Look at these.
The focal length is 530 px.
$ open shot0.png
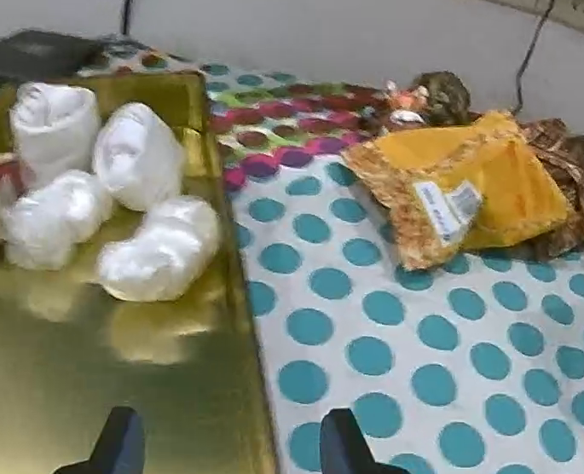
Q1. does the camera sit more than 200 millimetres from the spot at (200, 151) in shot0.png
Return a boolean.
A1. True

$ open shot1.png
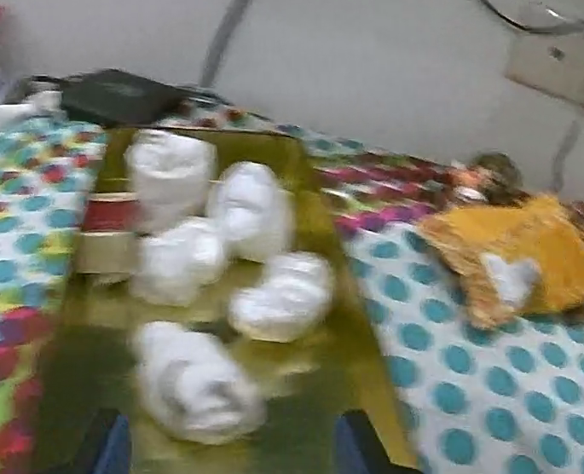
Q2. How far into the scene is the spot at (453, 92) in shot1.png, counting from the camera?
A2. The camera is 513 millimetres from the spot at (453, 92) in shot1.png.

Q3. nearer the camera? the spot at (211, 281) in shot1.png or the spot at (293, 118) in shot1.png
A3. Going with the spot at (211, 281) in shot1.png.

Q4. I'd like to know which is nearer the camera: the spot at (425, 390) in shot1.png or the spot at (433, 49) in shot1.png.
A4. I'd say the spot at (425, 390) in shot1.png.

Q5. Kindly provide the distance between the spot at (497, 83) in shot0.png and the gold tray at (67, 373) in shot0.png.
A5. Around 453 millimetres.

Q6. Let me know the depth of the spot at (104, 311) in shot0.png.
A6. That's 250 millimetres.

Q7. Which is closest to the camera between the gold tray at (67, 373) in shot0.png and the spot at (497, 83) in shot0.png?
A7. That would be the gold tray at (67, 373) in shot0.png.

